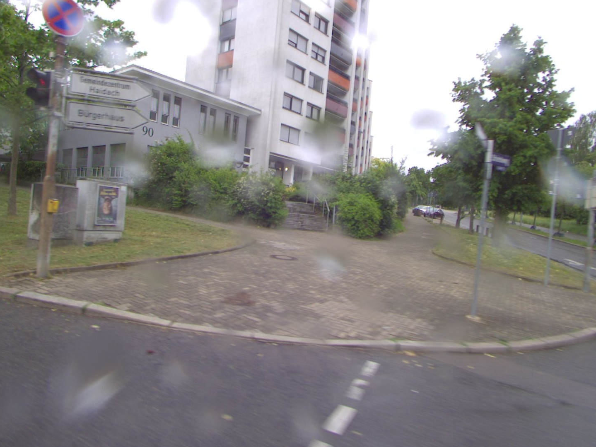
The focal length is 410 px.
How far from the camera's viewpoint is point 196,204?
68.7 ft

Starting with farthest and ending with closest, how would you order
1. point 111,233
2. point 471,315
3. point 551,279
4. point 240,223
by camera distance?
point 240,223
point 551,279
point 111,233
point 471,315

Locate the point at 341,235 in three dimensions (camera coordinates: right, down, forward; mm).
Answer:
(2060, 561, 19678)

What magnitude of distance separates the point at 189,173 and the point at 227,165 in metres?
2.19

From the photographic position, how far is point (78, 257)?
753 cm

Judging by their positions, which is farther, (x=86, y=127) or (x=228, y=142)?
(x=228, y=142)

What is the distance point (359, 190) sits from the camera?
70.1ft

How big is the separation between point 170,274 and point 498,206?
17879 millimetres

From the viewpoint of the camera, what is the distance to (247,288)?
7401 mm

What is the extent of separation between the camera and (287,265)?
10081 millimetres

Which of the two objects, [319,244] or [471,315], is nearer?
[471,315]

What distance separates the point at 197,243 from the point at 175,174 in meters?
11.5

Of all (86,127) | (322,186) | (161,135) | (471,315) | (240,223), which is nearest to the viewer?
(86,127)

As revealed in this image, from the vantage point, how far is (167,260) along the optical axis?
29.2 ft

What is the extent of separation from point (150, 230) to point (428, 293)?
27.0 ft

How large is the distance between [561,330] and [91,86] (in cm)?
872

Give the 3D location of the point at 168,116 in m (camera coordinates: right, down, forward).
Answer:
(-9.02, -7.18, 28.44)

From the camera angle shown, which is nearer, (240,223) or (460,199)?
(240,223)

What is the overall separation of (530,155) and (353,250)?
905 cm

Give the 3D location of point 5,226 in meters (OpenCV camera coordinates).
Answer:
(-7.63, 0.08, 10.55)

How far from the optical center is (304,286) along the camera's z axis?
8136 mm

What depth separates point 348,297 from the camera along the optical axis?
7624 millimetres

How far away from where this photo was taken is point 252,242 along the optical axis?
508 inches
